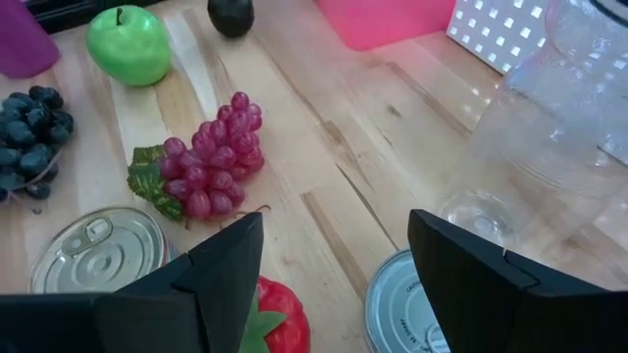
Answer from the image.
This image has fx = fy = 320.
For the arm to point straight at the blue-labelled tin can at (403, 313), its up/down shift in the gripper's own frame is 0.09 metres down.
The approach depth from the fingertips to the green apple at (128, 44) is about 0.25 metres.
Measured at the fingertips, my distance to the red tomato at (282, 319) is 0.08 metres.
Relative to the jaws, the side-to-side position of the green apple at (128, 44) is 0.20 metres to the left.
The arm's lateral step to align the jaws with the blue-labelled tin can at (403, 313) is 0.04 metres to the right.
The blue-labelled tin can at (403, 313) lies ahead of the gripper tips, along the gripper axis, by 0.05 metres.
